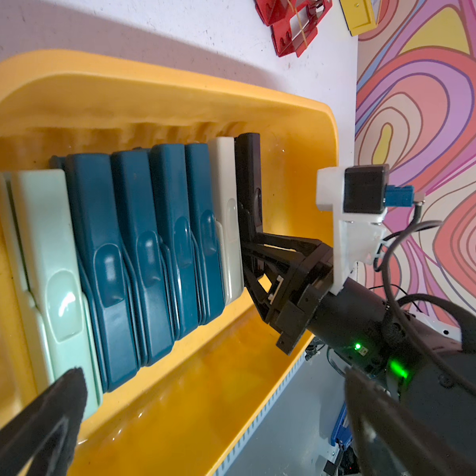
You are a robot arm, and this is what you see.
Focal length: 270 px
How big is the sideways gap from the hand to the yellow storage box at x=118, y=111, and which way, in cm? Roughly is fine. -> Left: 5 cm.
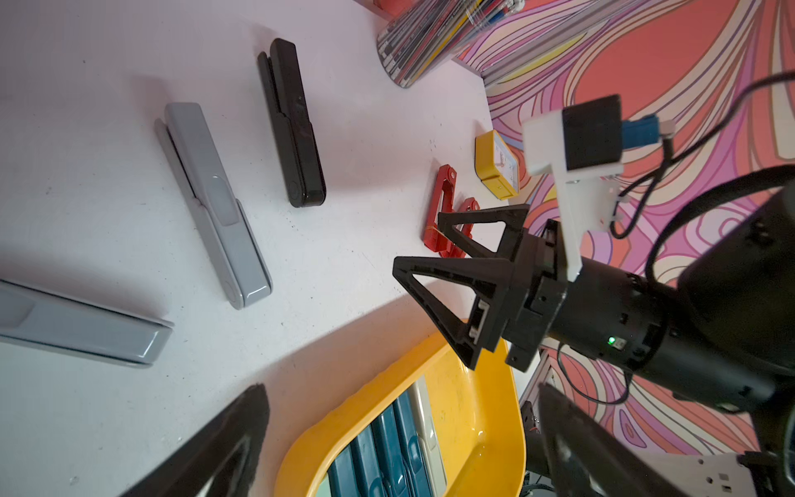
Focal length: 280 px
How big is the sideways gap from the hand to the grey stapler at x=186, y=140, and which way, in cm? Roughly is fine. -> Left: 14 cm.
